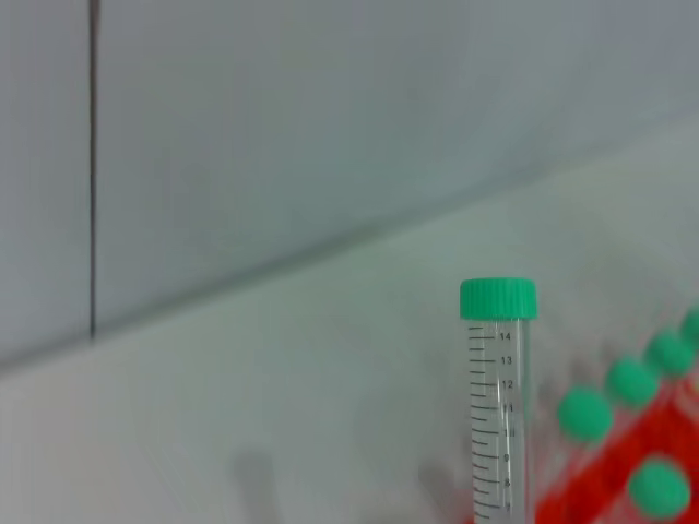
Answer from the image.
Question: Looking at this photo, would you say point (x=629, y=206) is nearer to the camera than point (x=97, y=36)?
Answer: No

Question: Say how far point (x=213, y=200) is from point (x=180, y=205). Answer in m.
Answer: 0.020 metres

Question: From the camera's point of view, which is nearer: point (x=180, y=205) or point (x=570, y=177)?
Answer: Point (x=180, y=205)

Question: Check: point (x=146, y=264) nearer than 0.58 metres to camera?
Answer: Yes

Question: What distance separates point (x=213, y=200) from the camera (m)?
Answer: 0.373 metres

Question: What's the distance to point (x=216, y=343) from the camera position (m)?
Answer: 0.405 metres

